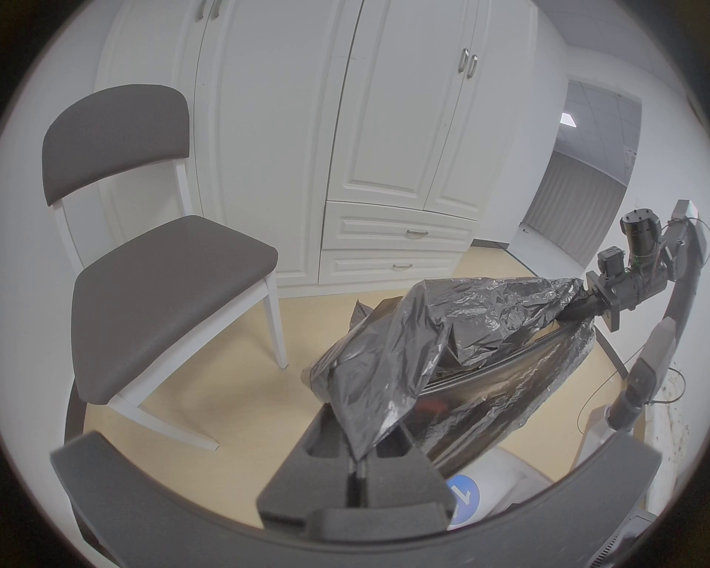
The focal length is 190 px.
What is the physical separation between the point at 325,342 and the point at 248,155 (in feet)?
2.19

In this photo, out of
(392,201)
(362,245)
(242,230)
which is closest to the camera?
(242,230)

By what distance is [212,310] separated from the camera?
0.23 m

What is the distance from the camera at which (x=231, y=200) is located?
494mm

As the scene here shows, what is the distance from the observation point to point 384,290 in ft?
3.28

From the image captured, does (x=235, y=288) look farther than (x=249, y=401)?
No

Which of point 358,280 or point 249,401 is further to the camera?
point 358,280

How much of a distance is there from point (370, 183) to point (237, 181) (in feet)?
1.38

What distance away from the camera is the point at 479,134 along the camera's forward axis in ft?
1.81

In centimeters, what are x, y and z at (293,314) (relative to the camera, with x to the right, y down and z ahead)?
(-25.6, 12.4, 77.7)

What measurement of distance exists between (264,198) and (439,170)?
24.88 inches

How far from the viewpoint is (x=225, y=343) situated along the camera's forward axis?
0.60 meters

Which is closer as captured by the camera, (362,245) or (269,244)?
(269,244)

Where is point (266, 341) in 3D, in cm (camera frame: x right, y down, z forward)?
(-32.7, 20.8, 65.3)

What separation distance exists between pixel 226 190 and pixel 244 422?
0.68m

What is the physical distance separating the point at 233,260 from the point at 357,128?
0.50 m

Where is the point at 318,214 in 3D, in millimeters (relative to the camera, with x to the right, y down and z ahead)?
(-124, -240, 620)

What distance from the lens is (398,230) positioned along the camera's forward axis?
74.9 centimetres

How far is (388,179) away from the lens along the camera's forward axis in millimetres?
607

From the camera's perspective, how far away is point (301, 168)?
0.51 m

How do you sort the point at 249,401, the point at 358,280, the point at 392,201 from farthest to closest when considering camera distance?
the point at 358,280, the point at 392,201, the point at 249,401

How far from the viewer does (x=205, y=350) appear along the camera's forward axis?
1.846ft

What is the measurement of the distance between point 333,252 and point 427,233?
1.366ft
